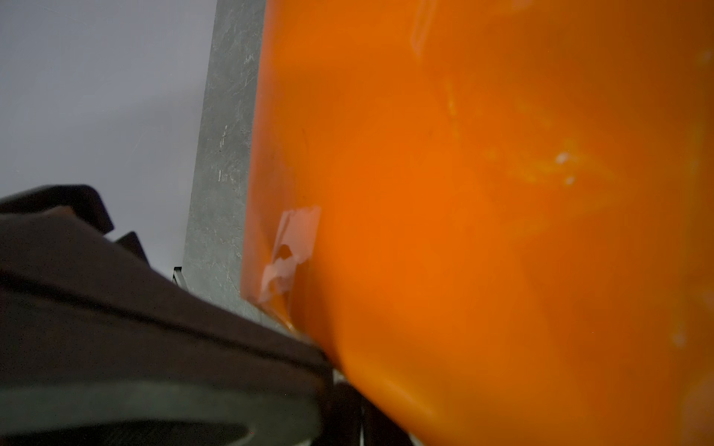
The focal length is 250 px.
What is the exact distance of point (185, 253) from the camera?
0.52 metres

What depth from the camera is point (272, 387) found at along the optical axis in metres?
0.05

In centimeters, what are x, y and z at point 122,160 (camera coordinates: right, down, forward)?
(-43.1, -9.1, 45.1)

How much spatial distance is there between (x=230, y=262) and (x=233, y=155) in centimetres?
13.8

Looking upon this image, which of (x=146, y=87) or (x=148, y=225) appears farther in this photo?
(x=148, y=225)

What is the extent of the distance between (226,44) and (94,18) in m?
0.21

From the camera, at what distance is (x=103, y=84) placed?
0.42 m

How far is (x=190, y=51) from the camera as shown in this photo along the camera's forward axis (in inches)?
18.68

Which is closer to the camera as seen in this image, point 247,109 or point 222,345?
point 222,345

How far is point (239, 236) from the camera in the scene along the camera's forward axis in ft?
1.05

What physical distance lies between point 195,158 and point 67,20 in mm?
240

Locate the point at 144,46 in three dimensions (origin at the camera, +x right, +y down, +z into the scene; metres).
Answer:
(-0.378, -0.274, 0.436)

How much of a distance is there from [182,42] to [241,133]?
29.3cm

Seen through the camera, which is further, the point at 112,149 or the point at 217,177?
the point at 112,149

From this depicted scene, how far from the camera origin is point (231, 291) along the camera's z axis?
0.33 m

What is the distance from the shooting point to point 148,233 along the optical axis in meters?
0.50

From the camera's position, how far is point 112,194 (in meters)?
0.45

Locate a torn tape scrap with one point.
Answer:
[291,247]
